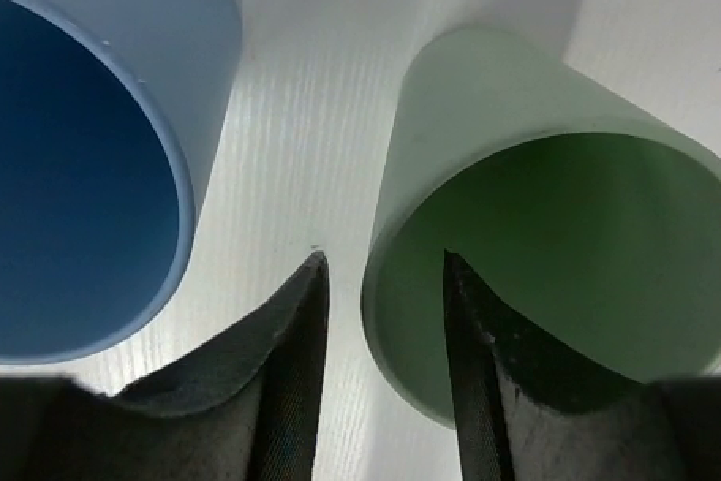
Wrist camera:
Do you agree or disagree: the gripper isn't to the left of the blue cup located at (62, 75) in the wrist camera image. Agree
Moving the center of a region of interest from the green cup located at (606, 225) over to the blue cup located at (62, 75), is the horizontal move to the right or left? Left
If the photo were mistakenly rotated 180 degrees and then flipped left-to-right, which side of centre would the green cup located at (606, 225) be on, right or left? Right
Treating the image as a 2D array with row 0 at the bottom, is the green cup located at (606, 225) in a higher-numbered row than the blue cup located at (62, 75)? No
